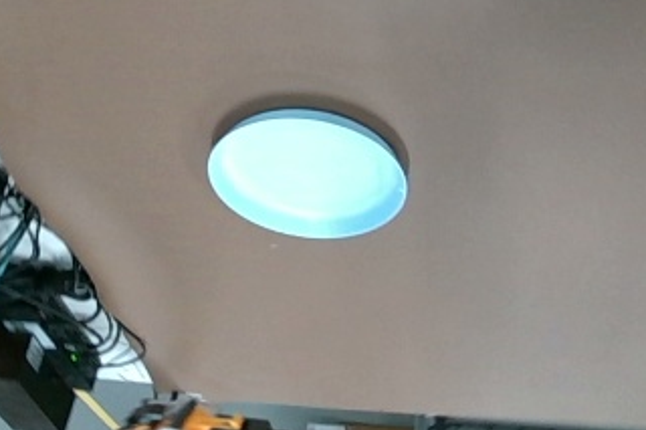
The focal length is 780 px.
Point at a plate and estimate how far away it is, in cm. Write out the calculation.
Position in the image: (309, 176)
Edges: (208, 174), (404, 174)
Size in the image = 404 − 208 = 196 px
Real size ≈ 18.4 cm
Depth = focal length × real size / size in the image = 780 × 18.4 / 196 = 73.2 cm
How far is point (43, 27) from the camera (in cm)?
63.3
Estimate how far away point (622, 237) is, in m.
0.759
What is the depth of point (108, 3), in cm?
60.1
